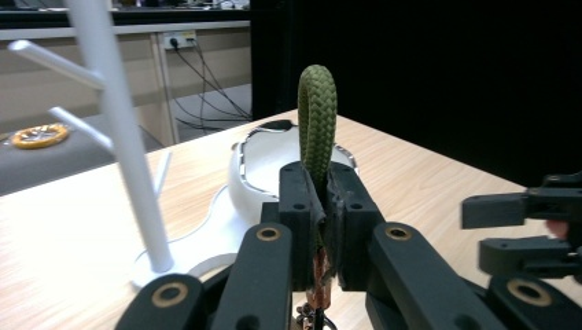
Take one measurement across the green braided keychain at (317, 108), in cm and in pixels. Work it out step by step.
Physical size ~ 4.2 cm
Edge pixels: (317, 65), (317, 190)
Size in pixels = 190 - 65 = 125 px
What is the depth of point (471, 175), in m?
0.47
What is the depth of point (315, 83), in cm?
9.1
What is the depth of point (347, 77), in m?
1.26
